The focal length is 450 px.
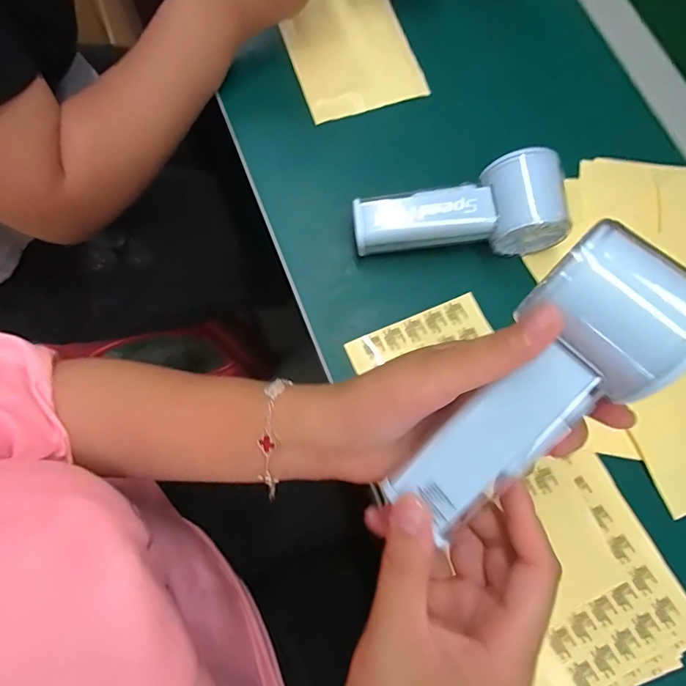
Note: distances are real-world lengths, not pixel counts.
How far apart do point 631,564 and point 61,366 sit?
1.292ft

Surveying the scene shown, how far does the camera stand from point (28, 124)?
29.3 centimetres

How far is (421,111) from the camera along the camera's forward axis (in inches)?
15.64

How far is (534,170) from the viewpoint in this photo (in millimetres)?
315

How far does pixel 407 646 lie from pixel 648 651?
8.08 inches

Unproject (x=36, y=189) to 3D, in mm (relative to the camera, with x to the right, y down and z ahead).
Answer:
(-221, -111, 327)

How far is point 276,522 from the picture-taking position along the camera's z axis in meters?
0.417

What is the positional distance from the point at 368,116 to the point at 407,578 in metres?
0.355

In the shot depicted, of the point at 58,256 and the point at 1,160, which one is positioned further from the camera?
the point at 58,256

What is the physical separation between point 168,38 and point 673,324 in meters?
0.384

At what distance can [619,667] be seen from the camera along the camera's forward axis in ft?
0.922

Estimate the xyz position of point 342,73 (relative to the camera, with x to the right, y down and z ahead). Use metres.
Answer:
(0.000, -0.233, 0.392)

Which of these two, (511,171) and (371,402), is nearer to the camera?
(371,402)

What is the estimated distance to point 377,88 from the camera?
0.391 meters

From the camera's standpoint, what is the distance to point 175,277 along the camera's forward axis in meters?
0.525

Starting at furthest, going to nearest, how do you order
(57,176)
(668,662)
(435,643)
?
(57,176)
(668,662)
(435,643)

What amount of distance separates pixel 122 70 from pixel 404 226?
0.804 ft

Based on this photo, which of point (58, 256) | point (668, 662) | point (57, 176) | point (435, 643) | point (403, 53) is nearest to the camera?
point (435, 643)

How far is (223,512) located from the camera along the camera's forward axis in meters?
0.413

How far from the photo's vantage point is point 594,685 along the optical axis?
0.277 meters

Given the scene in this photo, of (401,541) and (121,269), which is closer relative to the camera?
(401,541)

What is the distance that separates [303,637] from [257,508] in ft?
0.369

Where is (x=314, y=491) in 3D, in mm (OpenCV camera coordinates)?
(-27, 138, 423)
